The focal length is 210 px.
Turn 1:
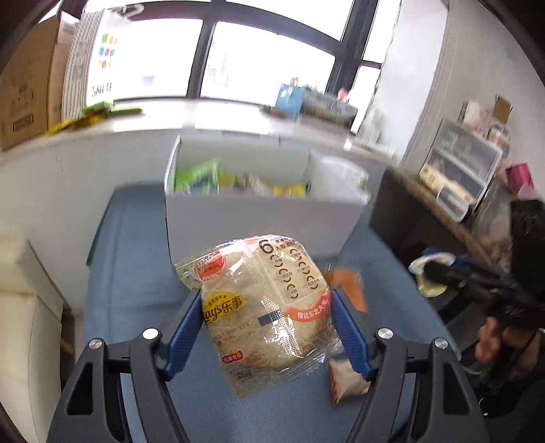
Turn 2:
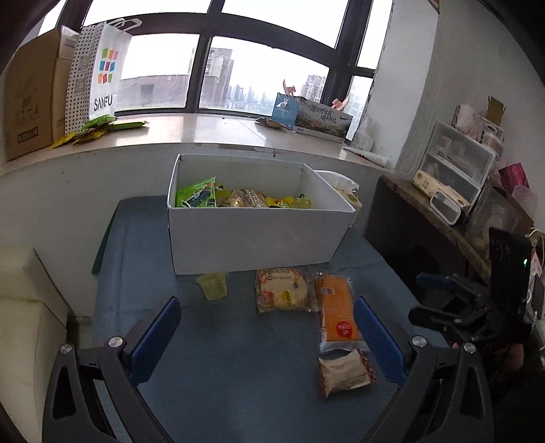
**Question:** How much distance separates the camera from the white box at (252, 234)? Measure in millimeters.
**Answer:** 287 mm

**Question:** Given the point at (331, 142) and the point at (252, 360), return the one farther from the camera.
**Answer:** the point at (331, 142)

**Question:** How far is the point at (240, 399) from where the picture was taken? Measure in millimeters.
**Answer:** 181 mm

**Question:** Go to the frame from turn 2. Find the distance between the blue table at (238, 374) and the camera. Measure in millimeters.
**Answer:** 205 mm

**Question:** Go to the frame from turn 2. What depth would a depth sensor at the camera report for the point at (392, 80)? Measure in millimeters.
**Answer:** 598 mm

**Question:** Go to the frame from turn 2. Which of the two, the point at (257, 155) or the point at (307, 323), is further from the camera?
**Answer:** the point at (257, 155)

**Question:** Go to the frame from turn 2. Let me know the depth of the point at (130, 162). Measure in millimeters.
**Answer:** 368 mm

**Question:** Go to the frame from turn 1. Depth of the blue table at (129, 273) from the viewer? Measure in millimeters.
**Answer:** 240 mm

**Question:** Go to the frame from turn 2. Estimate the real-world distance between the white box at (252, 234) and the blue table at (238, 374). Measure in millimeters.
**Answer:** 184 mm

